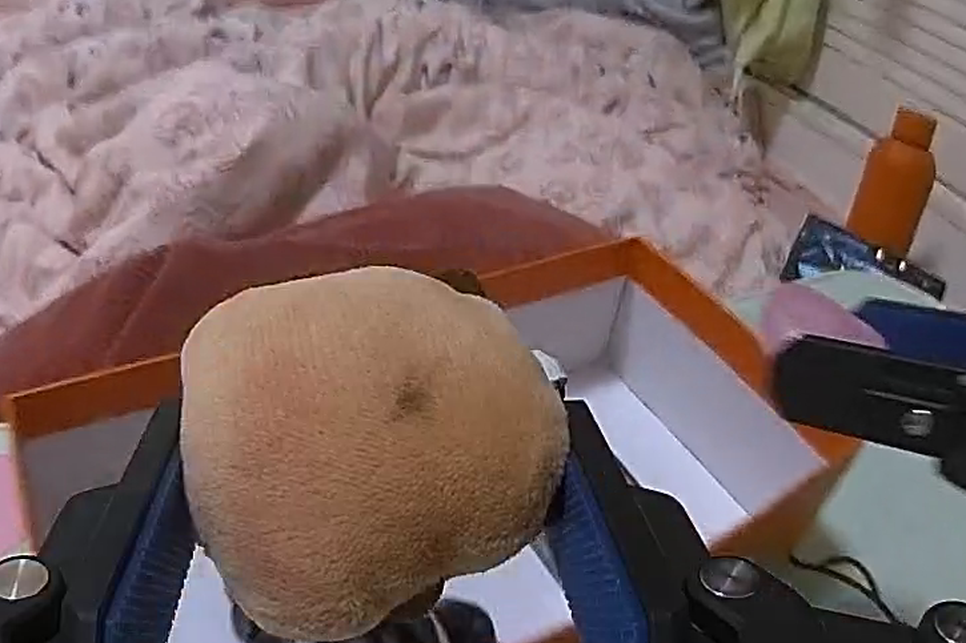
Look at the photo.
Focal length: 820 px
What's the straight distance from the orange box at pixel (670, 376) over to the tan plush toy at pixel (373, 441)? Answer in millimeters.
250 millimeters
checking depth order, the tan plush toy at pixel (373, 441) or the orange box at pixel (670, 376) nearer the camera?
the tan plush toy
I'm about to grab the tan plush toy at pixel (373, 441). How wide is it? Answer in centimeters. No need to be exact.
5 centimeters
